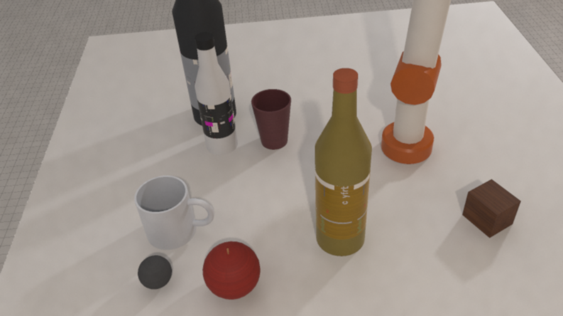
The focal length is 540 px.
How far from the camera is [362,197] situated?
741mm

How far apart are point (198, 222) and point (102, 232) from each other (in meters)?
0.164

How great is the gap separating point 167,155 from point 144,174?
2.35 inches

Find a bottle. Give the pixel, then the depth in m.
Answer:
(342, 172), 0.694 m

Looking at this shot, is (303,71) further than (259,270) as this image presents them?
Yes

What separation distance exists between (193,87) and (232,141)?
12.7 cm

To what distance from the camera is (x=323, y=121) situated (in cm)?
105.7

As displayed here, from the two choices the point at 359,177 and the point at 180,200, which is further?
the point at 180,200

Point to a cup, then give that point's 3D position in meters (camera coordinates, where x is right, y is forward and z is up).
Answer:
(272,121), at (-0.016, 0.947, 0.065)

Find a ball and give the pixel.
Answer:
(154, 272)

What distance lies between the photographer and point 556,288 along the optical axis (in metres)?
0.750

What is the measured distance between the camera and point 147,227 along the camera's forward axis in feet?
2.669

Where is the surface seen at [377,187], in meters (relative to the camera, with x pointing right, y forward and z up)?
(0.165, 0.916, -0.050)

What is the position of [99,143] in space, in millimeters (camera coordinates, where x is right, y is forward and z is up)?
(-354, 1043, 28)

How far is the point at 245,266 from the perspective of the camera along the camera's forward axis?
2.381 feet

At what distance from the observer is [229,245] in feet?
2.446

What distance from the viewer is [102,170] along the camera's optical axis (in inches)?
38.75

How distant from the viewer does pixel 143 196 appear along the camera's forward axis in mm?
837

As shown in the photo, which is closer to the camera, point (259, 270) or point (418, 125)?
point (259, 270)

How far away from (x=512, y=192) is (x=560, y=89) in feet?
1.116

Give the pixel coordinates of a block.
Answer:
(491,207)
